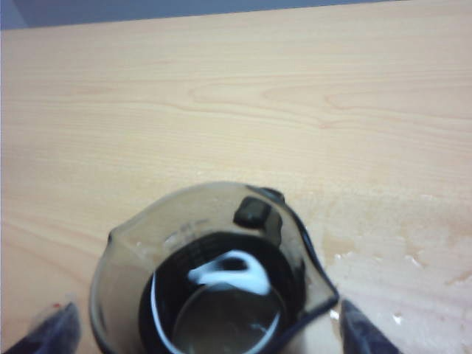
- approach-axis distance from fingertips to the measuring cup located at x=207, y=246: 26 millimetres.
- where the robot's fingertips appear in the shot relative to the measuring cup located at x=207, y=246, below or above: Below.
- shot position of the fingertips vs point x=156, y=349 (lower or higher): Higher.
